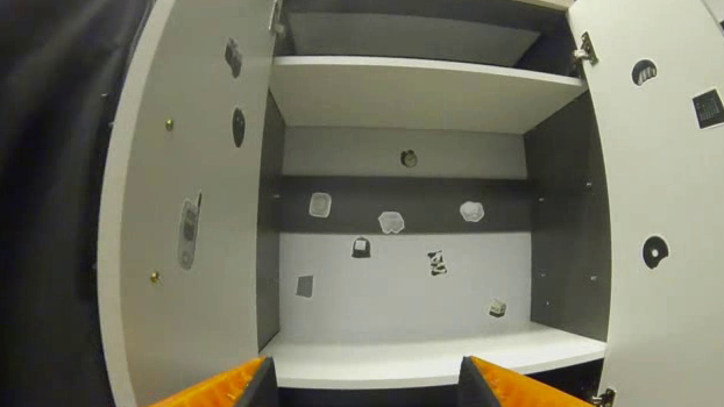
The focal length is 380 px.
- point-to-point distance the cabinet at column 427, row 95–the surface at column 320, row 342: 493 mm.
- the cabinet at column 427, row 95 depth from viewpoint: 570 mm.
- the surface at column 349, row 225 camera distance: 693 mm.
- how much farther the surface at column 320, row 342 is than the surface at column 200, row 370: 357 mm.
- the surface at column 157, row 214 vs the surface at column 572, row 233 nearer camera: The surface at column 157, row 214.
